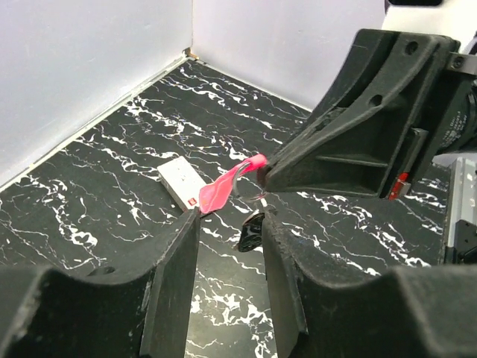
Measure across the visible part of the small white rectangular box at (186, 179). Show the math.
True span ≈ 5.9 cm
Endpoints: (169, 192), (196, 172)
Apparent span = √((196 - 169)² + (192 - 172)²) = 34 px
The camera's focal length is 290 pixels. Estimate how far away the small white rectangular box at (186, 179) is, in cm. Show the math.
Depth = focal length × true span / apparent span = 290 × 5.9 / 34 = 50.3 cm
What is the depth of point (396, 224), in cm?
53.9
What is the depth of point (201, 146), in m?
0.61
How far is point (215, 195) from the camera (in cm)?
20.8
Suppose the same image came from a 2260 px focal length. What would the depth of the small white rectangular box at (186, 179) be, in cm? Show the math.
Depth = focal length × true span / apparent span = 2260 × 5.9 / 34 = 392.2 cm
